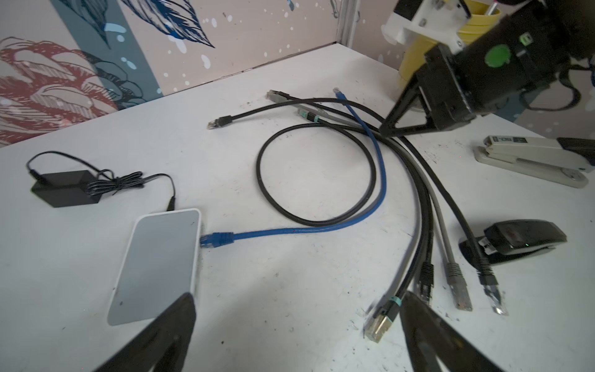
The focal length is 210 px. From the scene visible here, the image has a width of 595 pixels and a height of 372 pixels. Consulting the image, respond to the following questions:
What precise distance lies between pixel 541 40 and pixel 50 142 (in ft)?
1.953

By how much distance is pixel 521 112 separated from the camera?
45.7 centimetres

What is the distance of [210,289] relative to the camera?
0.693ft

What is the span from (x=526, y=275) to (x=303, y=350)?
25.9 cm

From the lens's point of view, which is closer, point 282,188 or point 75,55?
point 282,188

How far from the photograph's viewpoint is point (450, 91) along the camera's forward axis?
181 mm

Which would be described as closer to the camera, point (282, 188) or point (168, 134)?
point (282, 188)

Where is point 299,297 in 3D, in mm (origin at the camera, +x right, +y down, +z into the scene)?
(3, 109, 210)

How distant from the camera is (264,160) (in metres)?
0.326

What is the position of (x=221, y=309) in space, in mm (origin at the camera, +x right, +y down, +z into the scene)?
(-72, 115, 201)

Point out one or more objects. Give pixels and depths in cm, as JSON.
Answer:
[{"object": "switch", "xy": [157, 257], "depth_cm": 20.7}]

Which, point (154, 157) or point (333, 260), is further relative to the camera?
point (154, 157)

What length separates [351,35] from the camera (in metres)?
0.676

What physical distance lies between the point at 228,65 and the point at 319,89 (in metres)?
0.237

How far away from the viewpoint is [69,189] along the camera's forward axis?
242 mm

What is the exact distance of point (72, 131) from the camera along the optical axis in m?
0.347

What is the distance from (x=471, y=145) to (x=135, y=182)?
0.532 meters

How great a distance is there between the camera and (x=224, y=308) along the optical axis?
201 mm
